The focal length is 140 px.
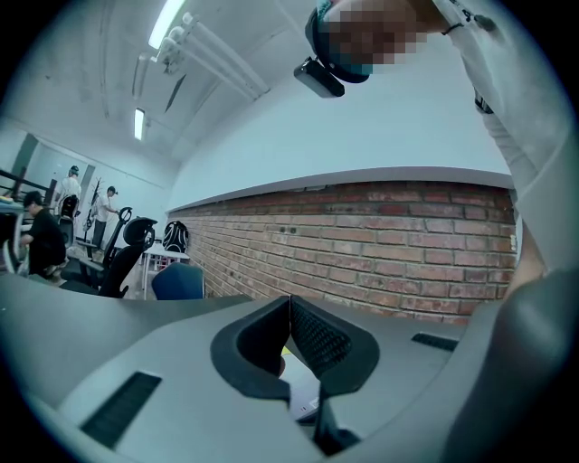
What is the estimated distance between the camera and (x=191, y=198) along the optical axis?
5.267 ft

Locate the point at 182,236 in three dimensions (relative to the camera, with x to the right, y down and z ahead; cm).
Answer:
(-146.5, 10.0, 161.2)

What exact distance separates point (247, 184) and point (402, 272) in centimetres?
94.0

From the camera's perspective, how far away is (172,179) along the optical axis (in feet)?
10.856

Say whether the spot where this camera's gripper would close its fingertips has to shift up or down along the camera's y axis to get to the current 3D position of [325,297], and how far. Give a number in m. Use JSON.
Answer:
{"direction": "down", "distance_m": 0.245}

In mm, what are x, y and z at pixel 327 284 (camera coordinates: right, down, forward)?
(170, 240, 557)

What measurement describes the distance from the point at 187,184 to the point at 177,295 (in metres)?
1.993

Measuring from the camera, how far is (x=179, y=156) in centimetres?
314.1

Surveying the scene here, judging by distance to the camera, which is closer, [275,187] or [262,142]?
[275,187]

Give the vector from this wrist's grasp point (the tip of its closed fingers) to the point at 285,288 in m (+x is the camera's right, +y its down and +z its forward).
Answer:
(-0.024, 0.247, 0.555)

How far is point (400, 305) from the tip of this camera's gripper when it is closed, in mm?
539

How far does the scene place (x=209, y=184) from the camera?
1.295 meters

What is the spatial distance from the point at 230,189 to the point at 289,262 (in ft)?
2.346

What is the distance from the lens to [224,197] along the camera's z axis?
3.648ft

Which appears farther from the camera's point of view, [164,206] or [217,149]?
[164,206]

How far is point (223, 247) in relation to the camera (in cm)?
107.7

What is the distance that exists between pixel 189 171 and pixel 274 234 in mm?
2665

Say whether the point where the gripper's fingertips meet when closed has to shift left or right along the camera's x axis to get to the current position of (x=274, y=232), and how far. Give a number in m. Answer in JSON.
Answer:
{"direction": "left", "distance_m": 0.091}

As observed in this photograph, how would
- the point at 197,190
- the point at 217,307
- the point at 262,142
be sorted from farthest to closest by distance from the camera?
1. the point at 197,190
2. the point at 262,142
3. the point at 217,307

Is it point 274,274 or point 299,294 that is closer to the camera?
point 299,294

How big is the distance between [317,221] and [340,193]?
0.177 metres

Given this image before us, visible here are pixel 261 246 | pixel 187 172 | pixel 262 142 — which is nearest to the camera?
pixel 261 246

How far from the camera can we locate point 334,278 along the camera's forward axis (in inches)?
21.58

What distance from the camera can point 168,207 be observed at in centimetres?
286.3

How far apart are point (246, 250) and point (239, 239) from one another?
0.129 metres

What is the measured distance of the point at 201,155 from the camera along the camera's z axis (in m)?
2.040

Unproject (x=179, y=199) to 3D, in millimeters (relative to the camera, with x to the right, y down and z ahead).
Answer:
(-2027, -557, 2127)
